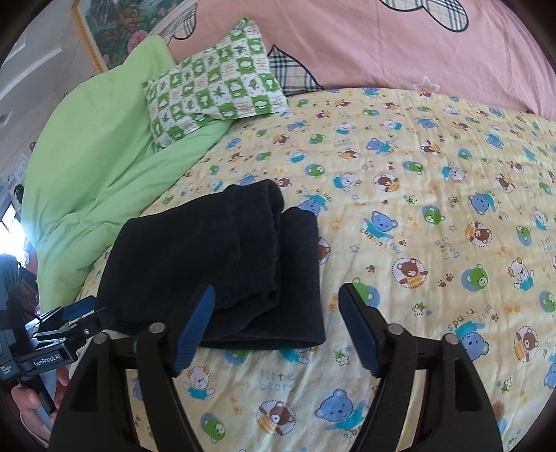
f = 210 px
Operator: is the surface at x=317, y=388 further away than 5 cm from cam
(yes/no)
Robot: Yes
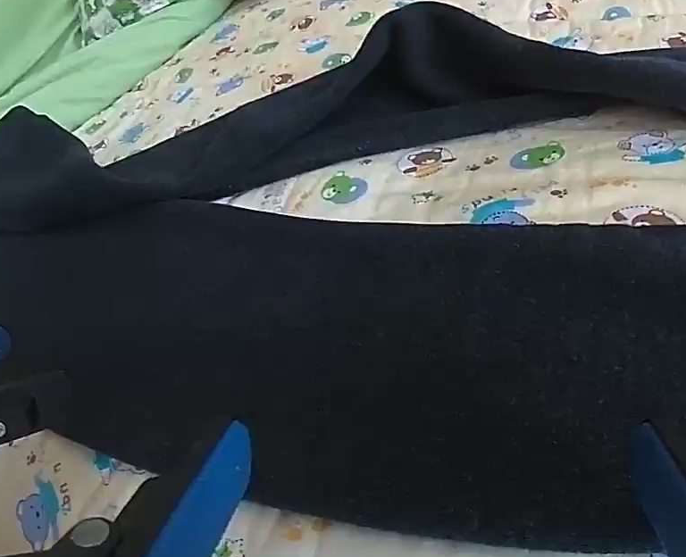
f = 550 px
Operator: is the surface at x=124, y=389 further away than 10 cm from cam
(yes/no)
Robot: Yes
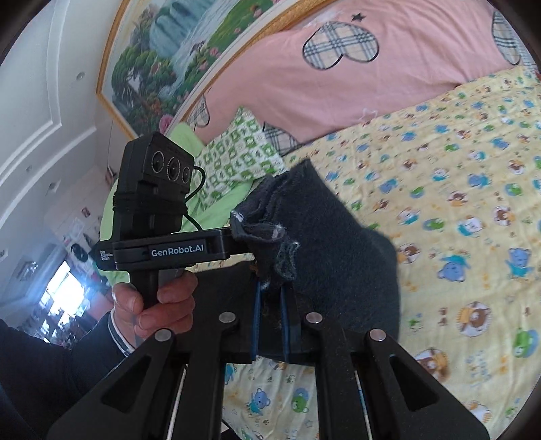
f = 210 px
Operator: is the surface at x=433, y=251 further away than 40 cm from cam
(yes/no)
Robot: No
